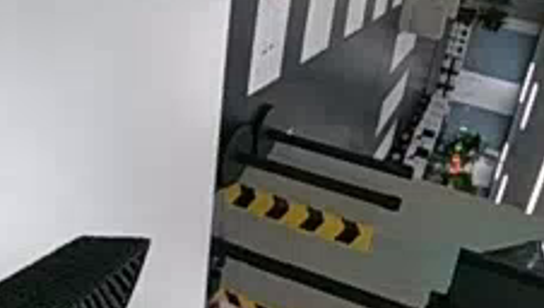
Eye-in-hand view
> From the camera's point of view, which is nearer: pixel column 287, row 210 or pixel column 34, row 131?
Pixel column 34, row 131
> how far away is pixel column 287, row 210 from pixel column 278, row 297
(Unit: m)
Approximately 0.53 meters
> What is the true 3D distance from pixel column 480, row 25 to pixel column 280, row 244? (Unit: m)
Approximately 12.95 meters
